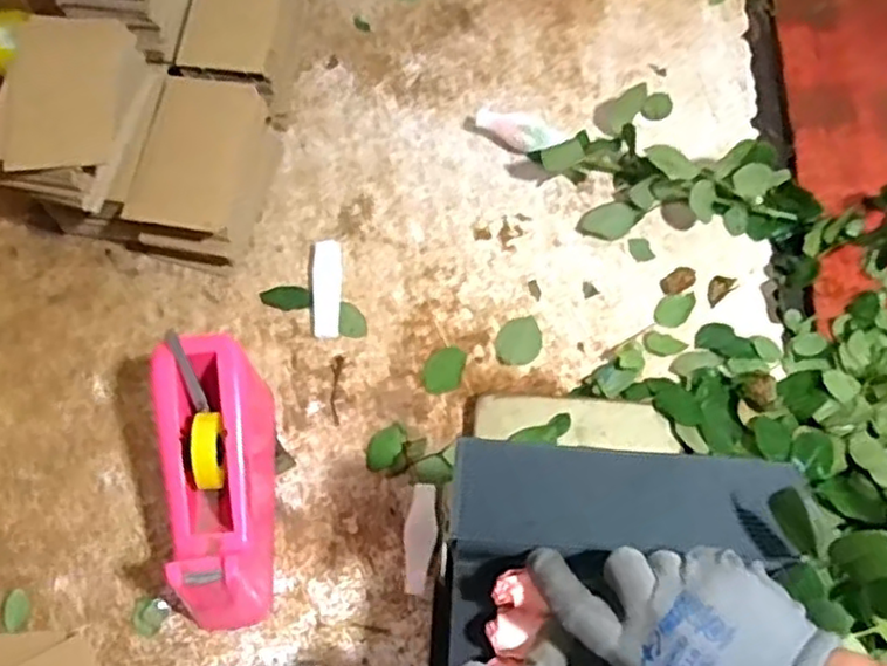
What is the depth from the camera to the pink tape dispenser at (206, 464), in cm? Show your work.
Edges: (208, 333), (232, 631)
Physical size across the line of sight ≈ 22.2 cm
Apparent size = sqrt((232 - 208)^2 + (631 - 333)^2) = 299 px
Focal length ≈ 800 px
Distance from the camera = focal length * physical size / apparent size = 800 * 22.2 / 299 = 59.4 cm
